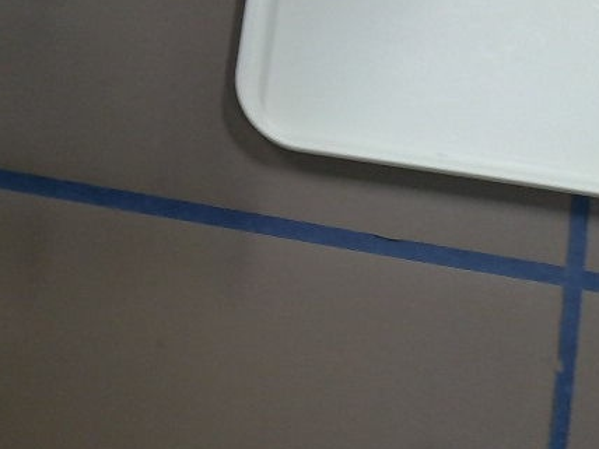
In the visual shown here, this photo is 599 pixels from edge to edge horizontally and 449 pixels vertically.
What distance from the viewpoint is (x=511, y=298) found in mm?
323

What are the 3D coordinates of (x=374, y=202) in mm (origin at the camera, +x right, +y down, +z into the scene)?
(37, -11, 327)

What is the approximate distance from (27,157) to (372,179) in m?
0.172

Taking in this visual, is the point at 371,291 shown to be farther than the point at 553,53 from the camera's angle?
No

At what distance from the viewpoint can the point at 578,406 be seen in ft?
1.037

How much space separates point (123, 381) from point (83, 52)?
16.6 cm

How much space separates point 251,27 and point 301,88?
42 mm

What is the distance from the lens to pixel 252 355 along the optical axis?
1.019ft

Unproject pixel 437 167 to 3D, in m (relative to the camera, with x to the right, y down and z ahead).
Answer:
(0.068, -0.028, 0.328)

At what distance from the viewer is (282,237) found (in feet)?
1.051

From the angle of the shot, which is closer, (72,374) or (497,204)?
(72,374)

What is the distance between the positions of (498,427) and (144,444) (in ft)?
0.556

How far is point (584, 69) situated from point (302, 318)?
0.639 feet

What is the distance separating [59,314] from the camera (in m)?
0.308

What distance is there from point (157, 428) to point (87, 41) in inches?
7.73

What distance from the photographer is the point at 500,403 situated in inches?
12.37

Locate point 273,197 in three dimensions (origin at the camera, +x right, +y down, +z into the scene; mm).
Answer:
(-13, -13, 324)

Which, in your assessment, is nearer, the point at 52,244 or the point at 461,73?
the point at 52,244

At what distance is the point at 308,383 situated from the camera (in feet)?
1.017

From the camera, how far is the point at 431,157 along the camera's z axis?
329mm

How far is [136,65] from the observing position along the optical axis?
332 mm
